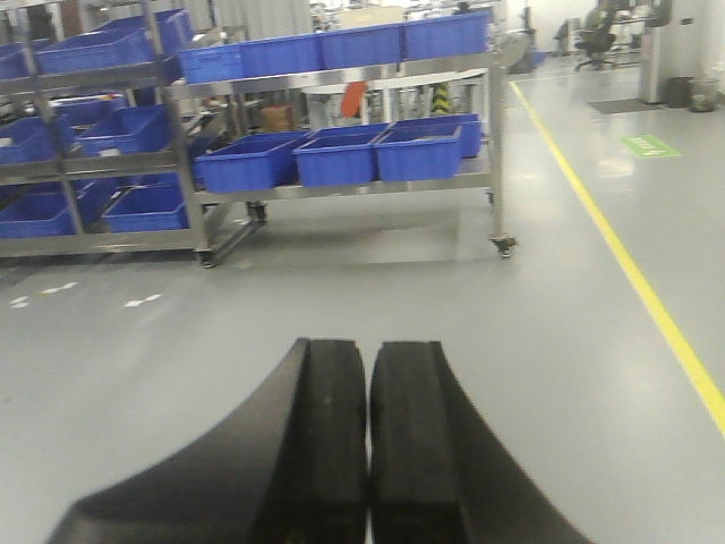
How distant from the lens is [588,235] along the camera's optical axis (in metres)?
2.567

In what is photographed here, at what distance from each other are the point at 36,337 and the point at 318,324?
1.166m

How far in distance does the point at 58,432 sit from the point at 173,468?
6.376ft

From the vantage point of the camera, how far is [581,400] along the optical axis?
1565 millimetres

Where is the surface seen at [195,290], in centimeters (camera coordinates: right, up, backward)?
(-68.6, -19.2, -253.1)

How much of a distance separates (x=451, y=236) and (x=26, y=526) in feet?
6.608

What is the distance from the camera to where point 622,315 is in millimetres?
1948

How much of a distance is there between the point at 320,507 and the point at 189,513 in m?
0.022

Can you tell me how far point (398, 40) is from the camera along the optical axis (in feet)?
6.411

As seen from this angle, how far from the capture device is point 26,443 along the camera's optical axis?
1707 mm

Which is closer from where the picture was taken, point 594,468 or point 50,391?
point 594,468

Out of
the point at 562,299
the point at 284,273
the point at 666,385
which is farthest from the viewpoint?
the point at 284,273

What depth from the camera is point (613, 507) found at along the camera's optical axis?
4.085 feet

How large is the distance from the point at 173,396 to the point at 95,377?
0.338 metres

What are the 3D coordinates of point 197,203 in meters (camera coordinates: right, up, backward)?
(-0.702, 0.207, -2.628)

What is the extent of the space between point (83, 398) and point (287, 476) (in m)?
2.015

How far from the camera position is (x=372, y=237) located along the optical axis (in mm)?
2881

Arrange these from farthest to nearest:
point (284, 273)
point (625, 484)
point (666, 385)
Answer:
1. point (284, 273)
2. point (666, 385)
3. point (625, 484)

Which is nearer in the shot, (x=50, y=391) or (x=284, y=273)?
(x=50, y=391)

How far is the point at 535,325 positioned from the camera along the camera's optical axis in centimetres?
193.7

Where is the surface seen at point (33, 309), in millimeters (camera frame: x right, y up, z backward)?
(-1428, -281, -2579)

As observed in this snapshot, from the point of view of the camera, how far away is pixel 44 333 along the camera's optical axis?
2.342 m
